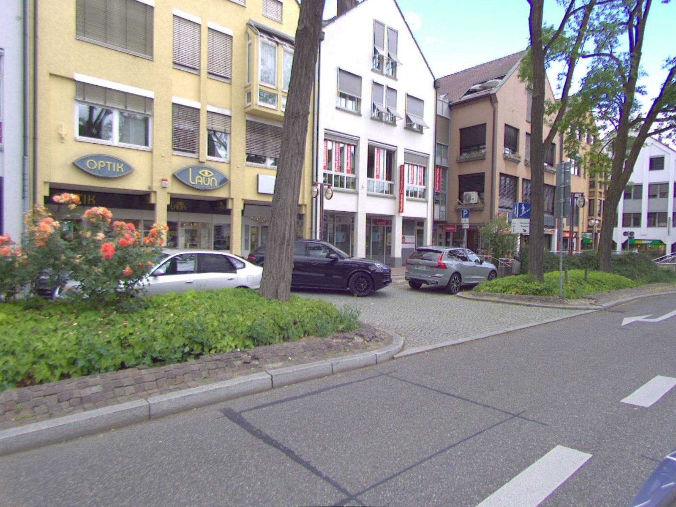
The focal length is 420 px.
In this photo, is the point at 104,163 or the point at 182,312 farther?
the point at 104,163

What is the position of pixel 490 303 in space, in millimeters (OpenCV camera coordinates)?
(4294, 1351, 11794)

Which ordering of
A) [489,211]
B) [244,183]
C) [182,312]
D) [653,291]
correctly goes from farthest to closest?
[489,211] > [244,183] > [653,291] > [182,312]

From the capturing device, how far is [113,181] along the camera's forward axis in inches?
608

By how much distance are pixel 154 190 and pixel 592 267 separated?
1778 cm

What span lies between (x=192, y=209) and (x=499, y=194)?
1963cm

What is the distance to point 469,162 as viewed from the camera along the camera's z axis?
29485 millimetres

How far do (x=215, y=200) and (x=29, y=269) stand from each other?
15414 millimetres

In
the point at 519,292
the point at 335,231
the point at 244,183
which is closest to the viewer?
the point at 519,292

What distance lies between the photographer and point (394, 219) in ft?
83.4

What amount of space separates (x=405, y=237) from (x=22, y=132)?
22136mm

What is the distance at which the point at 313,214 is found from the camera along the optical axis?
69.2 ft

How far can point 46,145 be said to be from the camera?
14.0 m

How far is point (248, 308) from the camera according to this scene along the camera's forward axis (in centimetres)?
591

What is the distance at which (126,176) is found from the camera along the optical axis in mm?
15729

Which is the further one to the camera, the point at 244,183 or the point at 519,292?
the point at 244,183

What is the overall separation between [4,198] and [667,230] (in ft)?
200

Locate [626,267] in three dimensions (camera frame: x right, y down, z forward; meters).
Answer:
(13.23, 0.60, 19.10)

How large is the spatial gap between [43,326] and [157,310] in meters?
1.20

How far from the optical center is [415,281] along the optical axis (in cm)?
1609

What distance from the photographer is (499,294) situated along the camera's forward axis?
1278 cm

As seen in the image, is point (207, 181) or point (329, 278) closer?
point (329, 278)

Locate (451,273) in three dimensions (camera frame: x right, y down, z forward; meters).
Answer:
(4.00, 0.68, 14.75)
